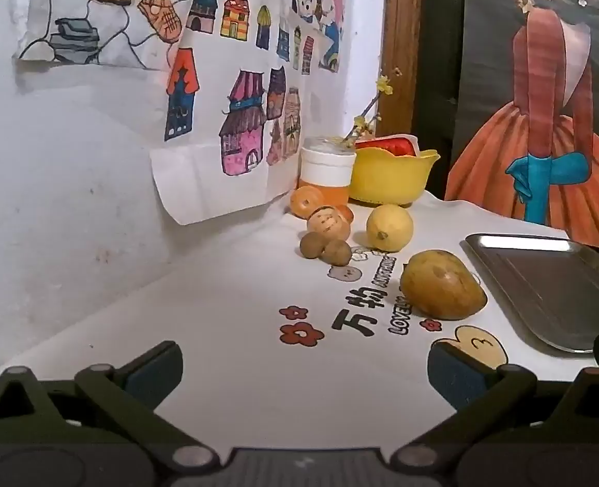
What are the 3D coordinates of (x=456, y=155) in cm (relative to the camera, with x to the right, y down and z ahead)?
(41.8, -23.6, 94.6)

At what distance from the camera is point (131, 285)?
288 mm

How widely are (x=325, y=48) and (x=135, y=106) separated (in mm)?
433

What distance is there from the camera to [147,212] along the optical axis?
29.5 cm

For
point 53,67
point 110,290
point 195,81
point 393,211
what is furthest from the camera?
point 393,211

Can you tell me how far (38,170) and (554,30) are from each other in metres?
1.141

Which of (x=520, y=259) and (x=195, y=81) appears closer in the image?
(x=195, y=81)

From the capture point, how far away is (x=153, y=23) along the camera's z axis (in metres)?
0.244

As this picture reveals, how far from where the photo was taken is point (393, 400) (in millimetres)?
203

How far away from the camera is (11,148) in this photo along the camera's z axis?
16.7 cm

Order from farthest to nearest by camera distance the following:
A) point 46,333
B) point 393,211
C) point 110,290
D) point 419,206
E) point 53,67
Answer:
1. point 419,206
2. point 393,211
3. point 110,290
4. point 46,333
5. point 53,67

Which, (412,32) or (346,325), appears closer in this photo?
(346,325)

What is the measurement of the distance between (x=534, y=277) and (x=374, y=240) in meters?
0.203

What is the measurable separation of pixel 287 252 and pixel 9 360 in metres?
0.292

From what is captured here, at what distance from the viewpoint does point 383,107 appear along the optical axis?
0.769 m

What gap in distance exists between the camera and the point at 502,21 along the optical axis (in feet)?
2.588

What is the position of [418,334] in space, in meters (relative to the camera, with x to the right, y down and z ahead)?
(0.089, 0.068, 0.274)

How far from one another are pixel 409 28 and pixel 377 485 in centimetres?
84.2

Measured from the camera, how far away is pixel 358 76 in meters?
0.769

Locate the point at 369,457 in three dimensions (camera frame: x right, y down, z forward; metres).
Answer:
(0.011, 0.035, 0.055)

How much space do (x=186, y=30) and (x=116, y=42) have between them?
80mm

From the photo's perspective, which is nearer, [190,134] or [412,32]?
[190,134]

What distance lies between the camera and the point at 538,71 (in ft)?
2.624
